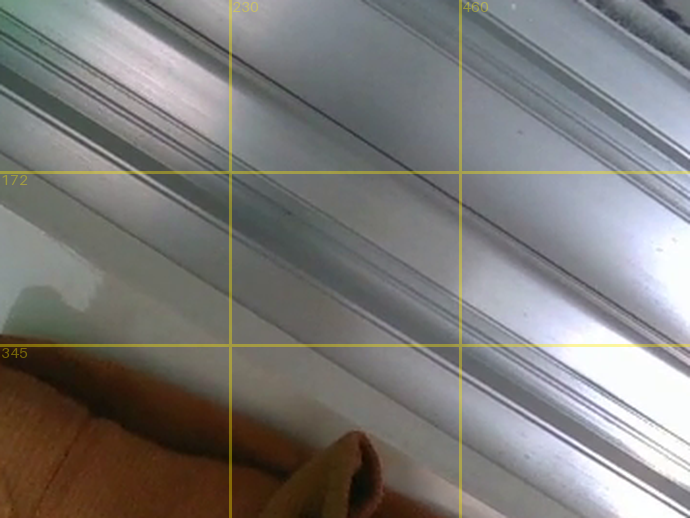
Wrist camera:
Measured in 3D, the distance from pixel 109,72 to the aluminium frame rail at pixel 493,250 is 0.051 m.
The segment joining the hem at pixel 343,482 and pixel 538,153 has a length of 0.046 m.
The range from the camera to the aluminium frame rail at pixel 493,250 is 0.095 m.
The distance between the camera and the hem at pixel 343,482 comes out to 0.086 m.
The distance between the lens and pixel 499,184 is 0.093 m.
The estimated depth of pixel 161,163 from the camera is 0.091 m.
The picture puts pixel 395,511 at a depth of 0.101 m.
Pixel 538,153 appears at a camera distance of 0.093 m.
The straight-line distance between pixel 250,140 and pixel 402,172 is 0.019 m.
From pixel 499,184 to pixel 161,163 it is 0.041 m.
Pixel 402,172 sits 0.092 m from the camera.
